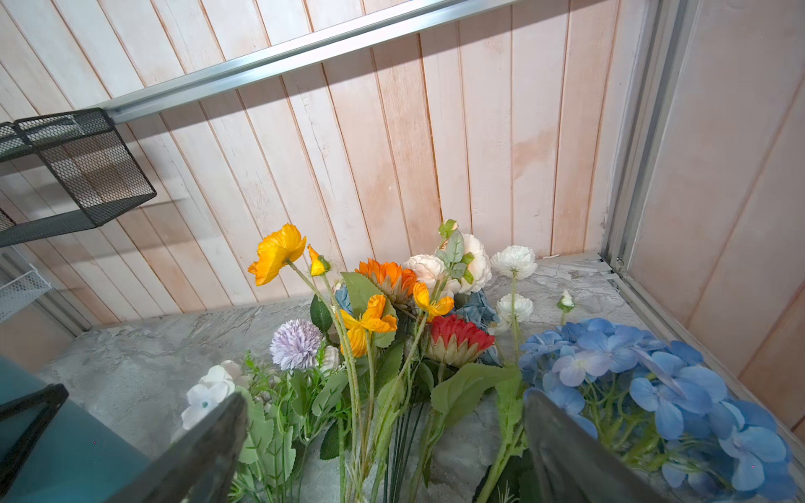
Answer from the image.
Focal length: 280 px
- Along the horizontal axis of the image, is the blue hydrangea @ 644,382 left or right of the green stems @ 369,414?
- Right.
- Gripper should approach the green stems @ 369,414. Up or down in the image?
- Down.
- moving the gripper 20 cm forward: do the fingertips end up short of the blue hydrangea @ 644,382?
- No.
